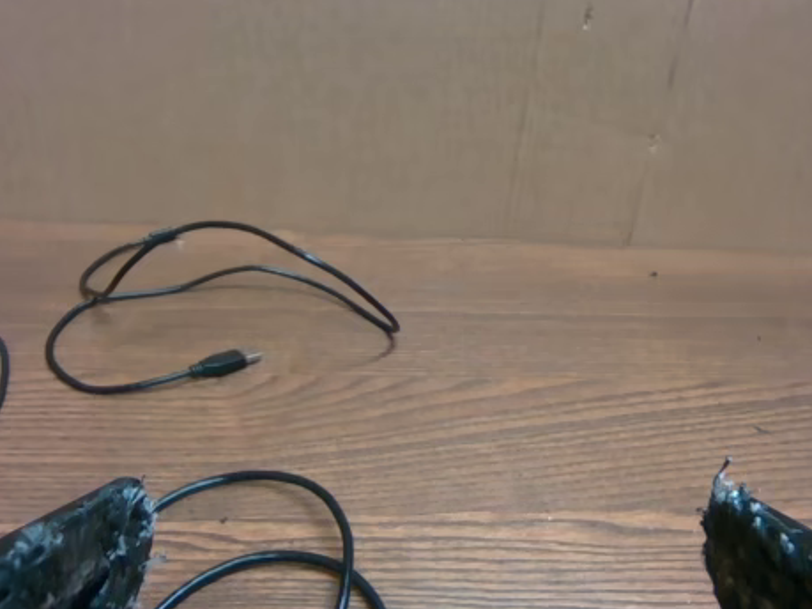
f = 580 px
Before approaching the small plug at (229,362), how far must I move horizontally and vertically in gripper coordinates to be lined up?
Left 14.1 centimetres; down 13.1 centimetres

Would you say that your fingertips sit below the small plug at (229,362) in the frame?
Yes

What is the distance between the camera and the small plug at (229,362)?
Approx. 39.1 centimetres

